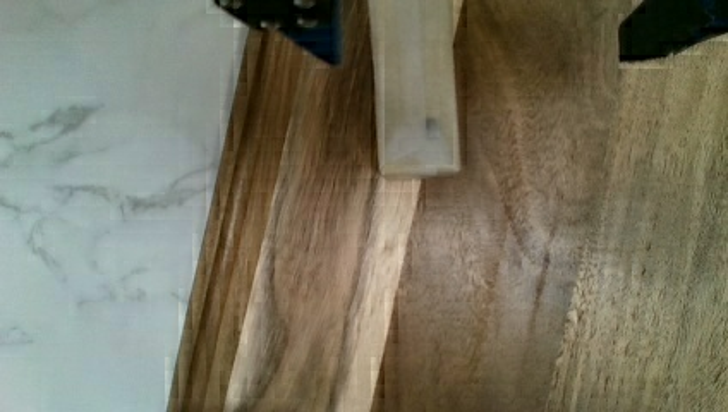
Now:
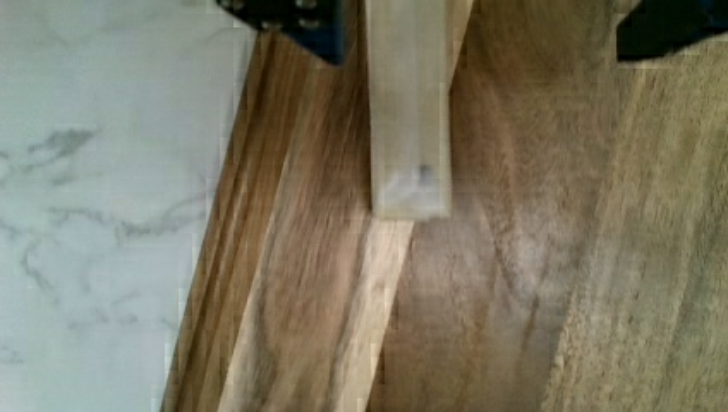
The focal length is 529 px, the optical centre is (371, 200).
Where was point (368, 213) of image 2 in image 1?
[374, 175]
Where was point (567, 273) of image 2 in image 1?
[578, 228]
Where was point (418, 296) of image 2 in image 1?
[427, 256]
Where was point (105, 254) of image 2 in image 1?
[111, 230]
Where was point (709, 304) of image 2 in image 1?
[723, 253]
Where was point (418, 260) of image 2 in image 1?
[426, 220]
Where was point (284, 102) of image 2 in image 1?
[285, 66]
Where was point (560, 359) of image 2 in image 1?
[574, 314]
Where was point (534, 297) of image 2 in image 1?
[545, 254]
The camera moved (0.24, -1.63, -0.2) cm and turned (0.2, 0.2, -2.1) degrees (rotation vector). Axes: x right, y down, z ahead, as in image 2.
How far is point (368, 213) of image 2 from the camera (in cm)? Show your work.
Match in image 1: (374, 175)
Lens distortion: small
With the camera's turn undone = (374, 175) rotated by (-0.2, -0.2, 2.1) degrees = (373, 177)
Parallax in y = 177 − 213 = -36 px
Pixels from centre = 177 − 200 = -23 px
Depth = (focal length × move down − pixels from centre × move ahead) / parallax = (529 × (-1.63) − (-23) × (-0.2)) / (-36) = (-862.27 − 4.6) / (-36) = -866.87 / (-36) = 24.1 cm
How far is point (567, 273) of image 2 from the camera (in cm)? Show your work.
Match in image 1: (578, 228)
Lens distortion: small
With the camera's turn undone = (578, 228) rotated by (-0.2, -0.2, 2.1) degrees = (575, 237)
Parallax in y = 237 − 273 = -36 px
Pixels from centre = 237 − 200 = 37 px
Depth = (focal length × move down − pixels from centre × move ahead) / parallax = (529 × (-1.63) − 37 × (-0.2)) / (-36) = (-862.27 − (-7.4)) / (-36) = -854.87 / (-36) = 23.7 cm
